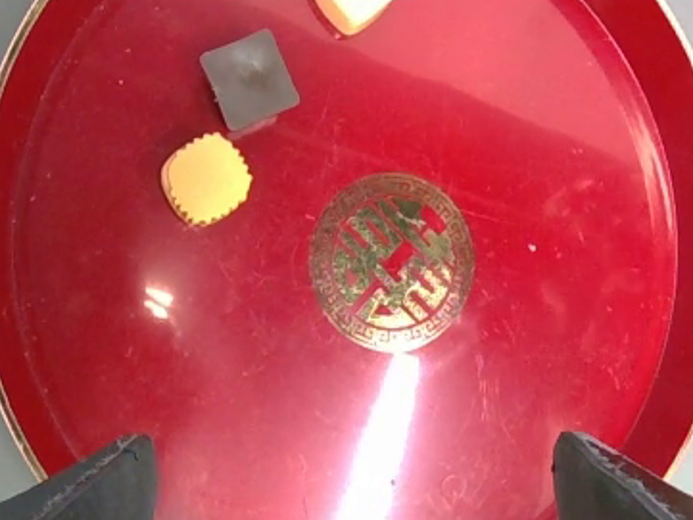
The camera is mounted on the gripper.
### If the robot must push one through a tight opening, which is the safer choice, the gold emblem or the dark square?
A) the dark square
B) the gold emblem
A

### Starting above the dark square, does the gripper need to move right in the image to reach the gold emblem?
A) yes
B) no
A

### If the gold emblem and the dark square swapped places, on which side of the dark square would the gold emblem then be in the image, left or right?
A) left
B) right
A

